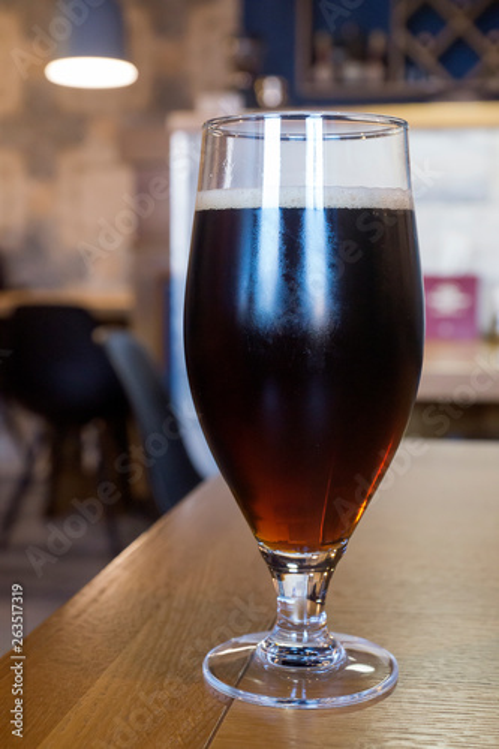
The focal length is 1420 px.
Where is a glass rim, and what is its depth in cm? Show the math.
Location: (304, 114)
Edge pixels: (203, 125), (408, 125)
Size in the image = 408 - 203 = 205 px
Physical size ≈ 6.9 cm
Depth = focal length × physical size / size in the image = 1420 × 6.9 / 205 = 47.8 cm
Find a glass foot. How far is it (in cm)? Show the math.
Location: (301, 682)
Edge pixels: (203, 671), (397, 676)
Size in the image = √((397 - 203)² + (676 - 671)²) = 194 px
Physical size ≈ 6.3 cm
Depth = focal length × physical size / size in the image = 1420 × 6.3 / 194 = 46.1 cm
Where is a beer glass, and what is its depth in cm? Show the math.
Location: (301, 369)
Edge pixels: (301, 706), (306, 113)
Size in the image = √((306 - 301)² + (706 - 113)²) = 593 px
Physical size ≈ 19.4 cm
Depth = focal length × physical size / size in the image = 1420 × 19.4 / 593 = 46.5 cm
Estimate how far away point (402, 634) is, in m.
0.500
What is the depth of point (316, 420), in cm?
45.8
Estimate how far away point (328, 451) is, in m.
0.461
